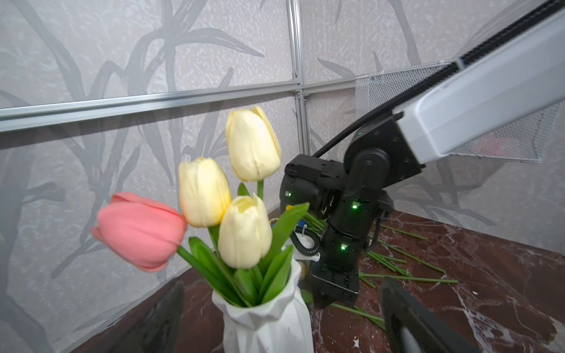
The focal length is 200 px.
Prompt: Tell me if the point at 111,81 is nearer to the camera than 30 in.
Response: yes

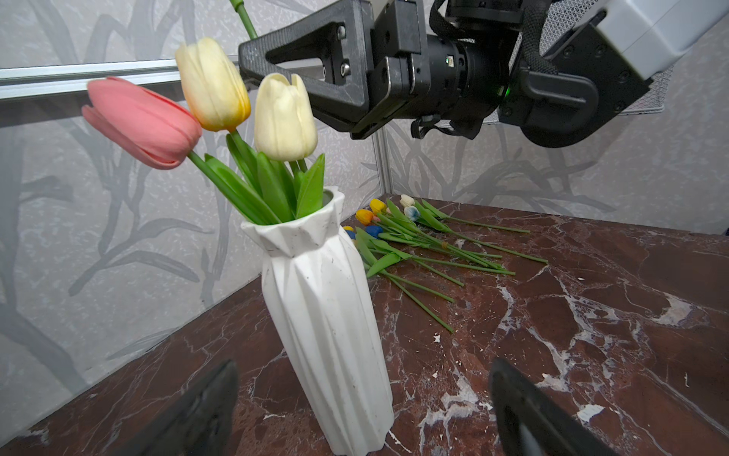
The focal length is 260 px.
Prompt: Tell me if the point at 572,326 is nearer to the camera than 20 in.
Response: yes

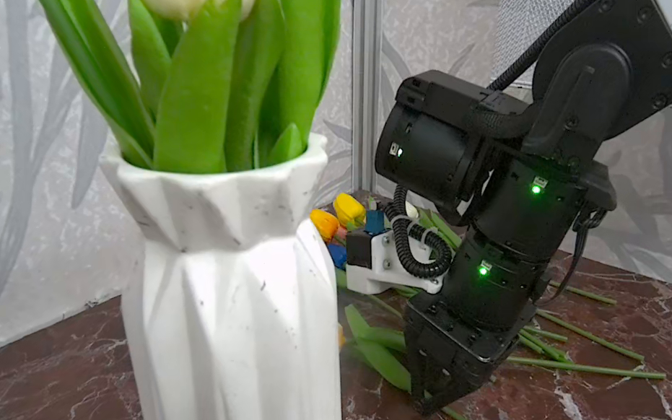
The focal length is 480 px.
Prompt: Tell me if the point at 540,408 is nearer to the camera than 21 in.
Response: yes

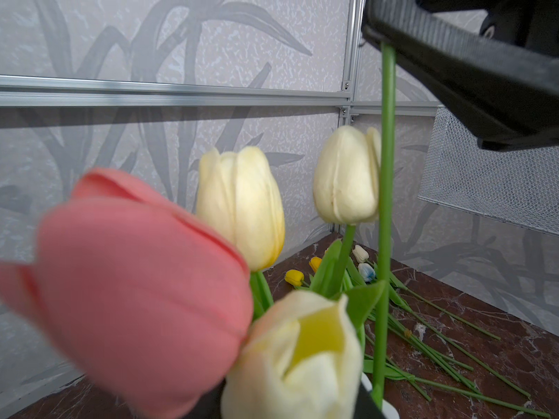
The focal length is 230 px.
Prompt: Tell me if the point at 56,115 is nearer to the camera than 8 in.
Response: no

